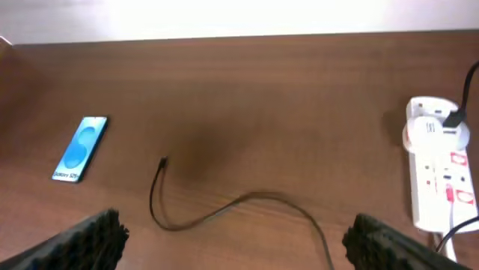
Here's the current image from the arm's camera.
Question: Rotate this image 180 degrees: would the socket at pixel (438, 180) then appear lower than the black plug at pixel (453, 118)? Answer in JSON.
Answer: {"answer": "no"}

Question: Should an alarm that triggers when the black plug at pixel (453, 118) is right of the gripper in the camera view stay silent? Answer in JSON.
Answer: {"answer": "no"}

